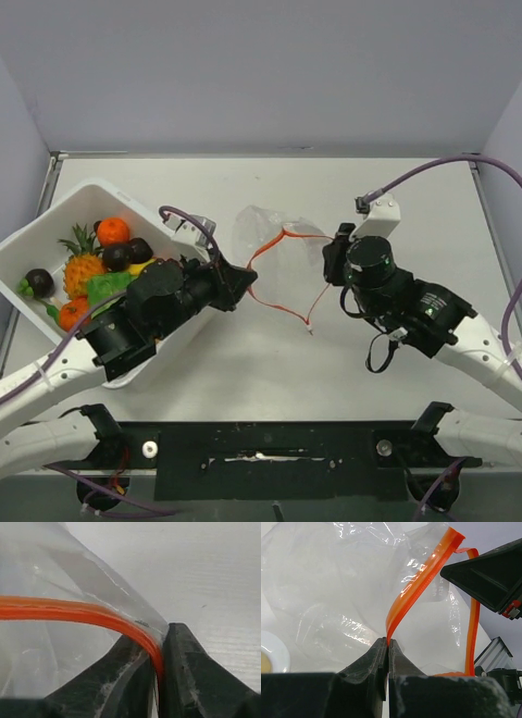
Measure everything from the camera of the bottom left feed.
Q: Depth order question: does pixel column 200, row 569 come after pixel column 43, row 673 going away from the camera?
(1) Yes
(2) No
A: 1
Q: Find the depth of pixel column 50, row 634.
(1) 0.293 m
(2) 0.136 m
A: 1
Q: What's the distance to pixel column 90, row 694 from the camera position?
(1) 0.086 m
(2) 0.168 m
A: 1
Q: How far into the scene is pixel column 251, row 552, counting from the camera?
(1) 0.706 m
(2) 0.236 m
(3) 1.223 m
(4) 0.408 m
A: 4
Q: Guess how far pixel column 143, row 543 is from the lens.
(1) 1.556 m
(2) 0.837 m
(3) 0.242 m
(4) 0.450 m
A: 4
